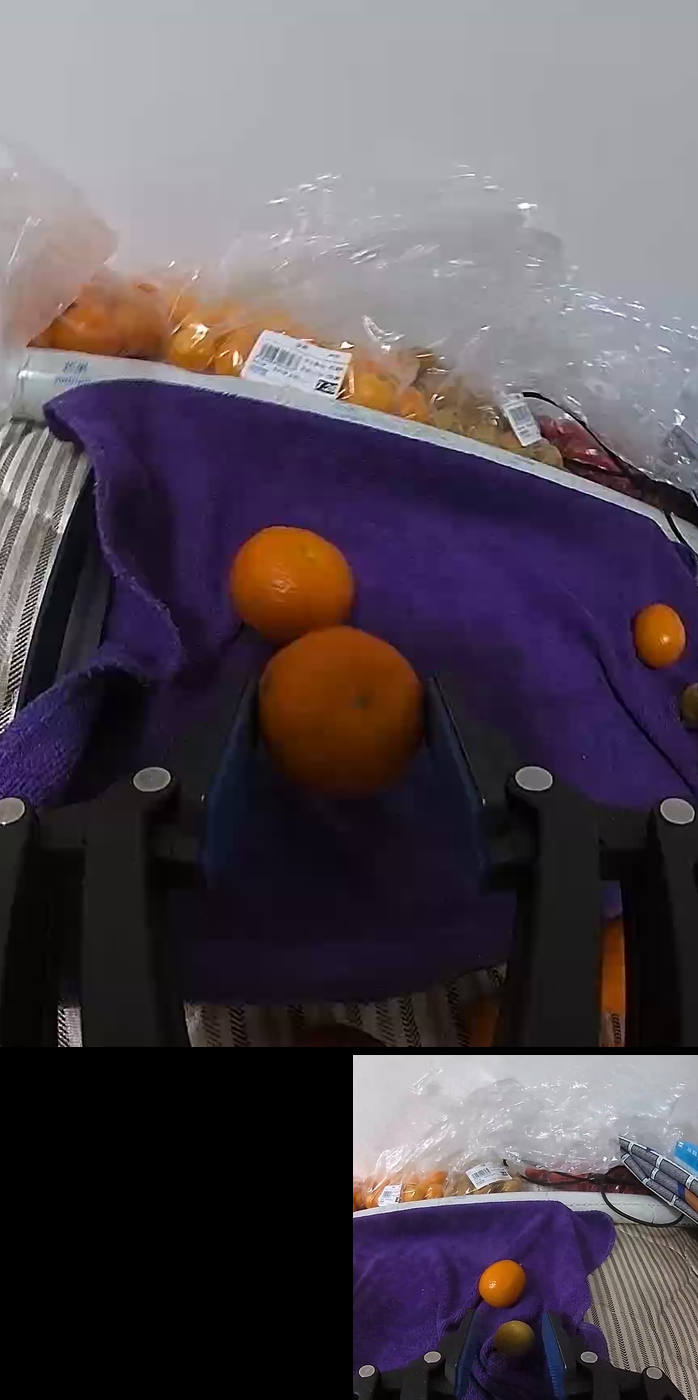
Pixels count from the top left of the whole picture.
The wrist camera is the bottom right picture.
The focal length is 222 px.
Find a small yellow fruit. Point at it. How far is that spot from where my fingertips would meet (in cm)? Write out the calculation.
Where the fingertips would meet: at (511, 1319), depth ≈ 12.9 cm
Small yellow fruit: at (514, 1338), depth ≈ 12.3 cm
Ahead = object depth − fingertip depth = 12.3 − 12.9 = -0.6 cm
Right of the fingertips ≈ 0.1 cm
Down from the fingertips ≈ 1.0 cm
Straight-line distance = √(ahead² + right² + down²) = √((-0.6)² + 0.1² + 1.0²) = 1.2 cm
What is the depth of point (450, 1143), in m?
0.310
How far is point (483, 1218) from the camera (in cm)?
21.7
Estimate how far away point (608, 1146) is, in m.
0.224
